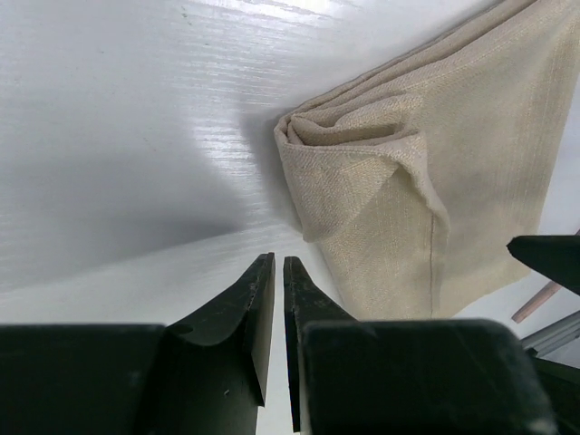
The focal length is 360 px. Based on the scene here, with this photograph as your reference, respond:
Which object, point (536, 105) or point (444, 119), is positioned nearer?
point (444, 119)

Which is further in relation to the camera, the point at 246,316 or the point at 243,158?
the point at 243,158

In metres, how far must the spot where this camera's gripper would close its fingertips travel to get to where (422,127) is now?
0.10

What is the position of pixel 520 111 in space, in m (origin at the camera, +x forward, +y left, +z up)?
(0.209, -0.136, 0.066)

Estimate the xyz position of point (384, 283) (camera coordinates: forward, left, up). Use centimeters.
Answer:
(21.4, -5.6, -3.7)

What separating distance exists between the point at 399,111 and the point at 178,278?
118 millimetres

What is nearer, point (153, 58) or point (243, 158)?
point (153, 58)

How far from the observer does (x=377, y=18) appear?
5.49 inches

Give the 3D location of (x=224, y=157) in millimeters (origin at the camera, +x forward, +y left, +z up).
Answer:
(139, 27, 26)

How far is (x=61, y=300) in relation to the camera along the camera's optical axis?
0.14m

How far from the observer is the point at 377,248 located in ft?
0.63

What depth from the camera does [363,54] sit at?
145 mm

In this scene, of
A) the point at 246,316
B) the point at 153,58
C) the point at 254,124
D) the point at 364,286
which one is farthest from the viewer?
the point at 364,286

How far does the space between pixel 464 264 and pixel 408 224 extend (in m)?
0.11

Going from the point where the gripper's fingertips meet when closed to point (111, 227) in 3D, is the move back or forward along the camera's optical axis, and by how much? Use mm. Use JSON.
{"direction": "back", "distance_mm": 19}

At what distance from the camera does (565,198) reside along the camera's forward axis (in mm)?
326

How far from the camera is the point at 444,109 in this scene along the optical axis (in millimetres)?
172

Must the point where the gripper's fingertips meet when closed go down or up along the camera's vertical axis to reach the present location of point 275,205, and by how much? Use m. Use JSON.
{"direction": "up", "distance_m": 0.024}

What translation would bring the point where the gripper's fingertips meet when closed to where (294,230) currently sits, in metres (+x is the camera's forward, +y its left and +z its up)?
(0.028, -0.007, 0.012)

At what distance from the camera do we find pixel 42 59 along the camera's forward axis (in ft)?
0.32

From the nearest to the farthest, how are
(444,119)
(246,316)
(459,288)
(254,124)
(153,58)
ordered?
1. (246,316)
2. (153,58)
3. (254,124)
4. (444,119)
5. (459,288)

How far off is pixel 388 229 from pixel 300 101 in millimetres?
85

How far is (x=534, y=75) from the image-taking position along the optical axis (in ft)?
0.65

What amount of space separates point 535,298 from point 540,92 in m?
0.32

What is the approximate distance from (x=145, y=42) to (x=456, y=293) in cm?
28.0

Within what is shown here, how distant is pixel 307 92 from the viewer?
0.465 ft
